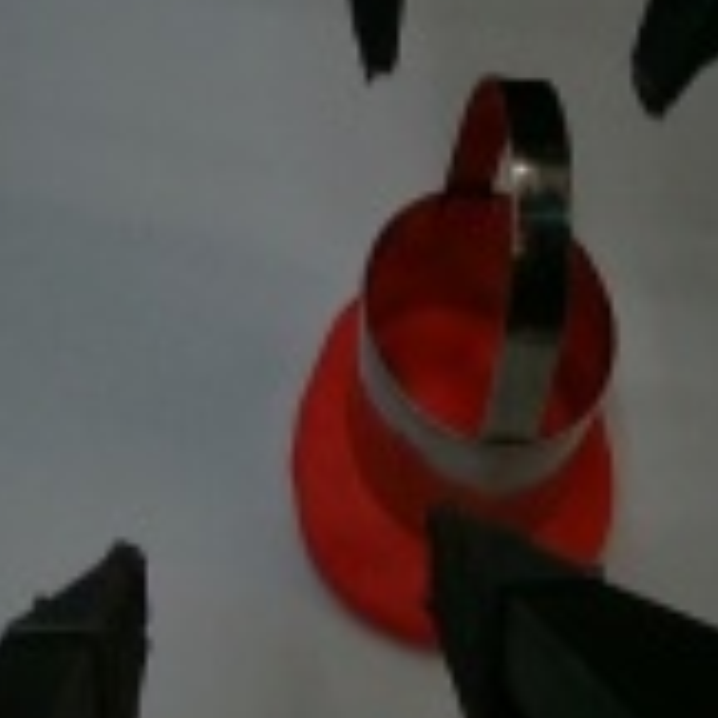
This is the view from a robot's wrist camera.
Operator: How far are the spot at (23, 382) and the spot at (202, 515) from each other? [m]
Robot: approx. 0.05 m
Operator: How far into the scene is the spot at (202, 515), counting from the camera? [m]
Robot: approx. 0.24 m
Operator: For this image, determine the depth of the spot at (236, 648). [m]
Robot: approx. 0.23 m
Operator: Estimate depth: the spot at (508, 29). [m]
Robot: approx. 0.34 m
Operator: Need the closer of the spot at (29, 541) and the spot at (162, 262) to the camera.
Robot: the spot at (29, 541)
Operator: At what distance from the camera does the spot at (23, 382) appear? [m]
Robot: approx. 0.25 m
